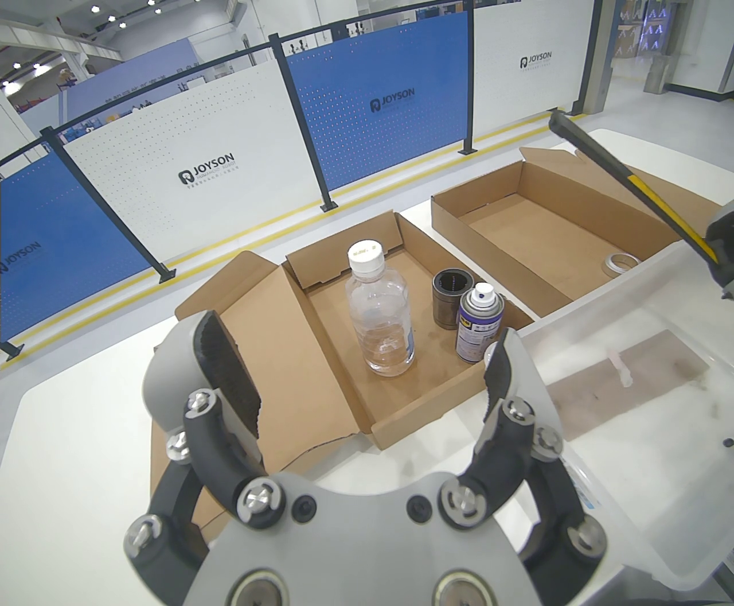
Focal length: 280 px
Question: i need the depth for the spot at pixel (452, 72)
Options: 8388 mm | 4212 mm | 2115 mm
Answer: 2115 mm

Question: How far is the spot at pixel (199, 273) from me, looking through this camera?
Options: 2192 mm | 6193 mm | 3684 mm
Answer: 2192 mm

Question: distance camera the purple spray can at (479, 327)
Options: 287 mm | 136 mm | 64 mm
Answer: 287 mm

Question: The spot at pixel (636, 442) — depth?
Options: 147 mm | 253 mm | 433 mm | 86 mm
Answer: 253 mm

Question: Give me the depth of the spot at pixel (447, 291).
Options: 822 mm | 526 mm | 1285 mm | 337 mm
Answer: 337 mm

